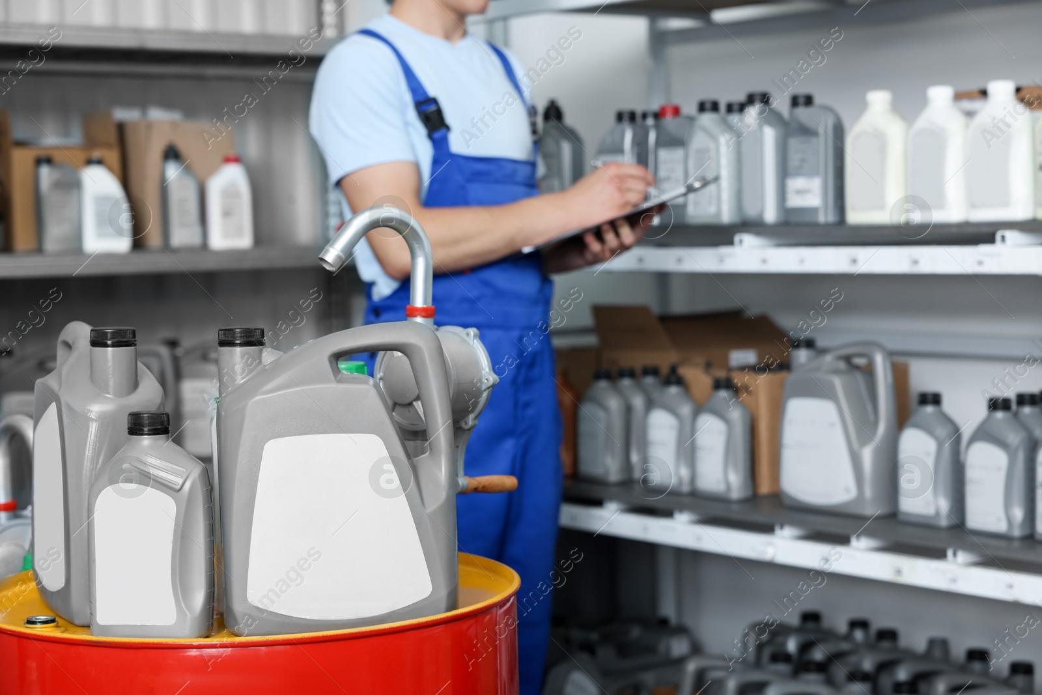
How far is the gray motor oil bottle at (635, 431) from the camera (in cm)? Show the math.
Opposite edges: (622, 368), (639, 480)
Physical size ≈ 24.3 cm
Size in pixels = √((639 − 622)² + (480 − 368)²) = 113 px
Focal length ≈ 1130 px
Distance = focal length × physical size ÷ size in pixels = 1130 × 24.3 ÷ 113 = 243.0 cm
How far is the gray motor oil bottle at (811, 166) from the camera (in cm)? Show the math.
Opposite edges: (811, 94), (811, 223)
Physical size ≈ 23.8 cm
Size in pixels = 223 − 94 = 129 px
Distance = focal length × physical size ÷ size in pixels = 1130 × 23.8 ÷ 129 = 208.5 cm
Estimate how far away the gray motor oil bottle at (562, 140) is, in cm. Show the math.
Opposite edges: (555, 100), (554, 192)
Physical size ≈ 20.4 cm
Size in pixels = √((555 − 554)² + (192 − 100)²) = 92 px
Distance = focal length × physical size ÷ size in pixels = 1130 × 20.4 ÷ 92 = 250.6 cm
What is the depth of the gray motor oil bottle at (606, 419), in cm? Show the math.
Opposite edges: (603, 369), (602, 482)
Physical size ≈ 24.1 cm
Size in pixels = √((603 − 602)² + (482 − 369)²) = 113 px
Distance = focal length × physical size ÷ size in pixels = 1130 × 24.1 ÷ 113 = 241.0 cm
